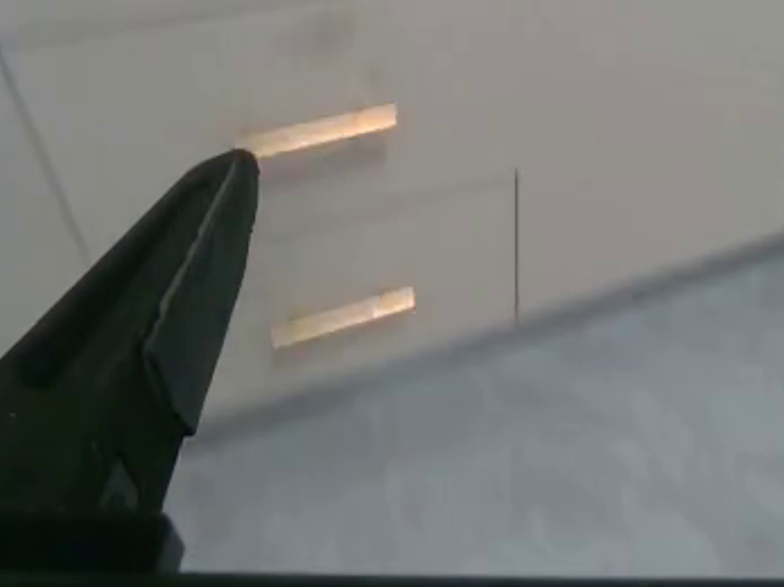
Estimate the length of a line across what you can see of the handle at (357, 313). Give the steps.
Actual size ≈ 14.6 cm
Opposite edges: (273, 339), (413, 297)
Apparent size = sqrt((413 - 273)^2 + (339 - 297)^2) = 146 px
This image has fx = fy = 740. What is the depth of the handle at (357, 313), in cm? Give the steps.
Depth = focal length * actual size / apparent size = 740 * 14.6 / 146 = 74.0 cm
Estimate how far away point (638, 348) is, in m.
0.921
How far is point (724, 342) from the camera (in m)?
0.925
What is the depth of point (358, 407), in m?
0.856
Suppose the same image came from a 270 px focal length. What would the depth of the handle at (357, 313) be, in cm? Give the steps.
Depth = focal length * actual size / apparent size = 270 * 14.6 / 146 = 27.0 cm
